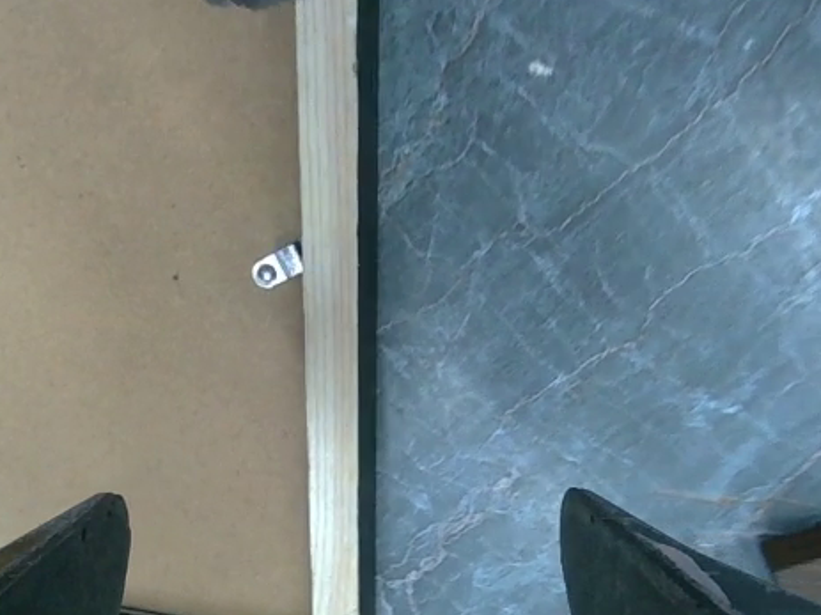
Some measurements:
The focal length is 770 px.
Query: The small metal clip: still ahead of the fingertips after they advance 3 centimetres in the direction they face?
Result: Yes.
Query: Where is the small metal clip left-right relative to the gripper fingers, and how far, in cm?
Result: 1.6 centimetres left or so.
